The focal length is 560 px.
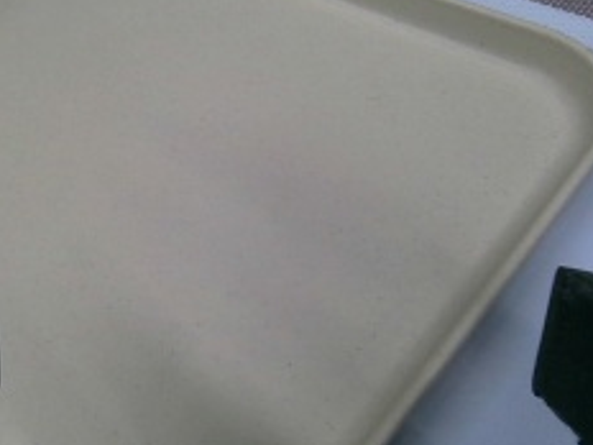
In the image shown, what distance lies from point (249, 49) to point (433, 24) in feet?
0.21

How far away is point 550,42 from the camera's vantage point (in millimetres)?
182

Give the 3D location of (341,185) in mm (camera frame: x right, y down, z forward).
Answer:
(13, -11, 170)

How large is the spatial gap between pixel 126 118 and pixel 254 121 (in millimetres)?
46

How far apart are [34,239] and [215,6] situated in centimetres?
11.9

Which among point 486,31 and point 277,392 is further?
point 486,31

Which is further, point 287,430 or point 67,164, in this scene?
point 67,164

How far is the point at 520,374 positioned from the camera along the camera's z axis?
14.1cm

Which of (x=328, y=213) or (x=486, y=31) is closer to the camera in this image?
(x=328, y=213)

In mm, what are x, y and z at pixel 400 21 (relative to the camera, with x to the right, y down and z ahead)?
(36, -71, 206)

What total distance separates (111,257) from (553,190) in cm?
12.4

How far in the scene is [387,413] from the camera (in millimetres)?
134

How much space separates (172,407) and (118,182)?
0.08 metres

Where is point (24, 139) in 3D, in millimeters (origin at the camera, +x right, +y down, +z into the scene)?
(-98, -30, 189)

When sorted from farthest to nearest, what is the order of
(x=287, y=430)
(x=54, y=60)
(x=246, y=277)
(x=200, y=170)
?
(x=54, y=60), (x=200, y=170), (x=246, y=277), (x=287, y=430)

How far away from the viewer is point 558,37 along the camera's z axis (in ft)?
0.59

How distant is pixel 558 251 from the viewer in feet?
0.52

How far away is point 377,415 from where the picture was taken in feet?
0.44

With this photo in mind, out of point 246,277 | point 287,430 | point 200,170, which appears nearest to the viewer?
point 287,430

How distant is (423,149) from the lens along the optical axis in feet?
0.58

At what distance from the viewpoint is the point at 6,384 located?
0.456 feet

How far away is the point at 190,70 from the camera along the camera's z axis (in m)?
0.20
